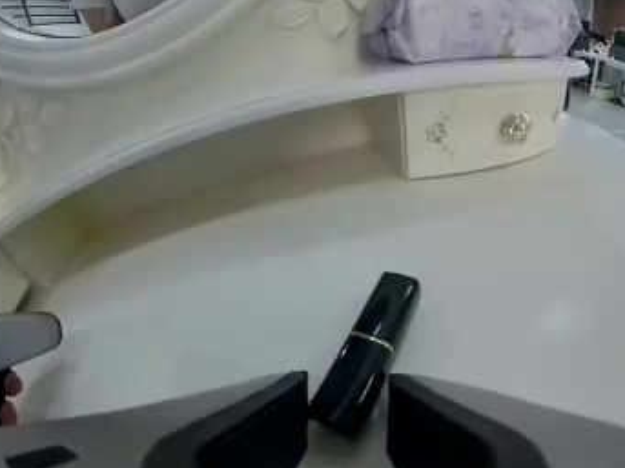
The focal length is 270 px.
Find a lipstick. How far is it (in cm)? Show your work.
Position in the image: (365, 346)
Opposite edges: (330, 427), (413, 277)
Apparent span = sqrt((413 - 330)**2 + (427 - 277)**2) = 171 px
Actual span ~ 7.6 cm
Distance from the camera = focal length * actual span / apparent span = 270 * 7.6 / 171 = 12.0 cm
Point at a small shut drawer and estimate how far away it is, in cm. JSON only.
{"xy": [471, 135], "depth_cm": 19.6}
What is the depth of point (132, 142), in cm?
15.3
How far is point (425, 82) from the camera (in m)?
0.162
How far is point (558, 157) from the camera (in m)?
0.221
